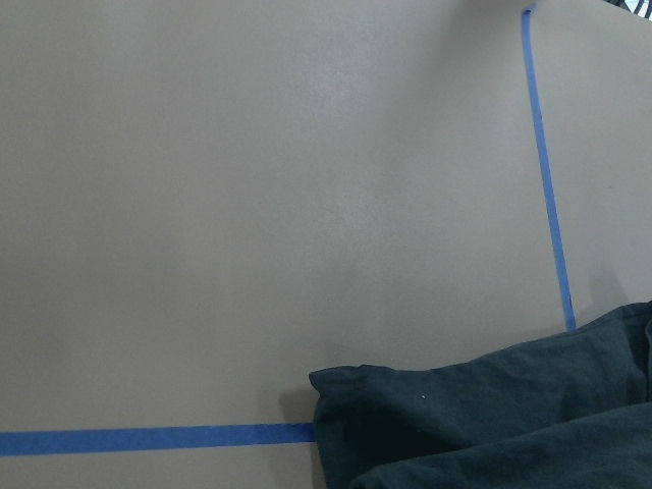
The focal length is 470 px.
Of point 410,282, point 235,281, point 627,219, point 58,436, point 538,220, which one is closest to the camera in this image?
point 58,436

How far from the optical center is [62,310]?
8.90 inches

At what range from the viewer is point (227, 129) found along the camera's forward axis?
284 mm

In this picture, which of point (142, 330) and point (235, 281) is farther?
point (235, 281)

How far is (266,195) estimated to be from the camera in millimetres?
281

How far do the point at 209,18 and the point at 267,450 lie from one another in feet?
0.85

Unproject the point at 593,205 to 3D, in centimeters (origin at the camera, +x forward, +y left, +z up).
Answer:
(38.7, -21.8, 3.4)

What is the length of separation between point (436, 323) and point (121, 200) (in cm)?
19.9

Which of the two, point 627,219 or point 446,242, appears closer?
point 446,242

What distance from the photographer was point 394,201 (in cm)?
31.5

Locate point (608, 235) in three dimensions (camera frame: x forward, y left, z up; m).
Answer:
(0.384, -0.229, 0.009)

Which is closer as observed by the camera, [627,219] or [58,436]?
[58,436]

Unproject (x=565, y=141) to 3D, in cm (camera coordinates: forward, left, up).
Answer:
(39.7, -20.1, 8.9)

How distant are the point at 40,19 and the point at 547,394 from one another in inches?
14.79

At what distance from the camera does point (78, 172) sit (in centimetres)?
24.6

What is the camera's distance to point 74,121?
0.25 m

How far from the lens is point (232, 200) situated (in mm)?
273

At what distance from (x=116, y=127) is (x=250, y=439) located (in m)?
0.18

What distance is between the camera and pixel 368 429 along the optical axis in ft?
0.84

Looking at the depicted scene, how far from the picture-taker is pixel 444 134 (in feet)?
1.14

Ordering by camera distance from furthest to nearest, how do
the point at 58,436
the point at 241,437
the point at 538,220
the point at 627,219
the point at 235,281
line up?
the point at 627,219
the point at 538,220
the point at 235,281
the point at 241,437
the point at 58,436

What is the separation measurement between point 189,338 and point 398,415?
121 mm

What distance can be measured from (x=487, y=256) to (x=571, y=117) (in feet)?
0.56
